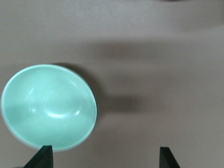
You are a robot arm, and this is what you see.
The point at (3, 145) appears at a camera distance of 13.6 in.
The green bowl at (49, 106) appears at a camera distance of 12.4 in.
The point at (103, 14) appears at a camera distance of 10.8 in.
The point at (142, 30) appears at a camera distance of 11.0 in.
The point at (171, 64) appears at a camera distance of 11.5 in.
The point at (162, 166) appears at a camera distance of 5.4 in.
